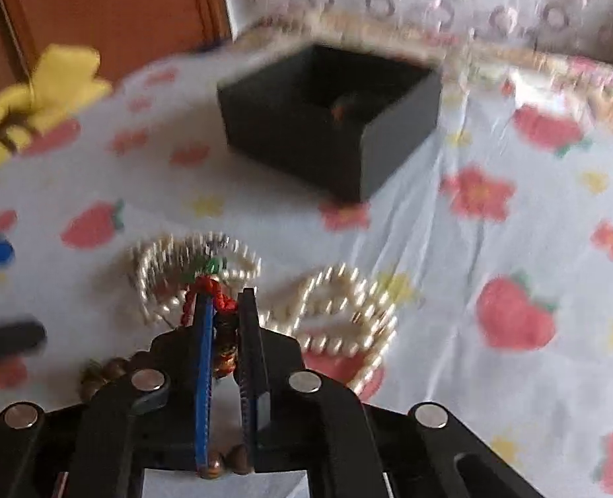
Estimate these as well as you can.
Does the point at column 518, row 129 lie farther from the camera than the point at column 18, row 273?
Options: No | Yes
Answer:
Yes
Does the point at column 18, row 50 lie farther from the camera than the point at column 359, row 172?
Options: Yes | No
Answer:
Yes
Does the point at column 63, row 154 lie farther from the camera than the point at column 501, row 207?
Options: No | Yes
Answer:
Yes
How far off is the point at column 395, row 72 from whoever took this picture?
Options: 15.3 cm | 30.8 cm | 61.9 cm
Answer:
30.8 cm
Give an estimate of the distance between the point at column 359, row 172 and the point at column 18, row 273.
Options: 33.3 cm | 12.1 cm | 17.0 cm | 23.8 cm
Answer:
23.8 cm
